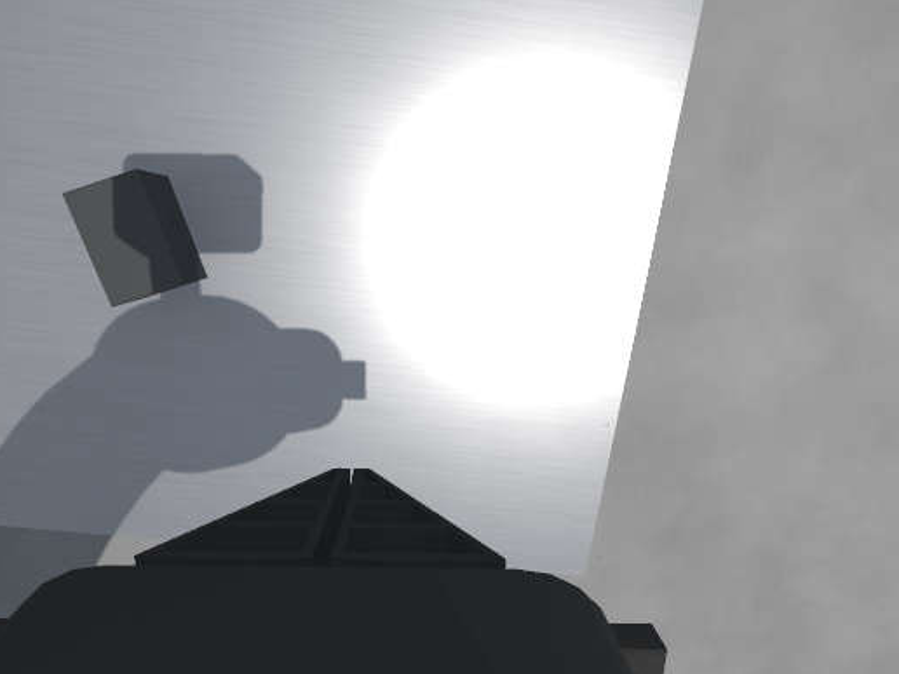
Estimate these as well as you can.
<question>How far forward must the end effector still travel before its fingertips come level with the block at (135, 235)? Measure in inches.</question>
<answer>3.7</answer>
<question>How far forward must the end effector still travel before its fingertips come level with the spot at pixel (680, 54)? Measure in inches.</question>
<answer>5.2</answer>
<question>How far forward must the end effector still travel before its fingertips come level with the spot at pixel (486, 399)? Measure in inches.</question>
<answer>4.9</answer>
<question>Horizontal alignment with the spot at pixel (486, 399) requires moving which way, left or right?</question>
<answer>right</answer>
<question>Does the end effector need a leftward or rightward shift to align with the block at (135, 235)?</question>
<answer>left</answer>
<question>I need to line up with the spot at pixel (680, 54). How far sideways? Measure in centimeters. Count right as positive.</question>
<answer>11.8</answer>
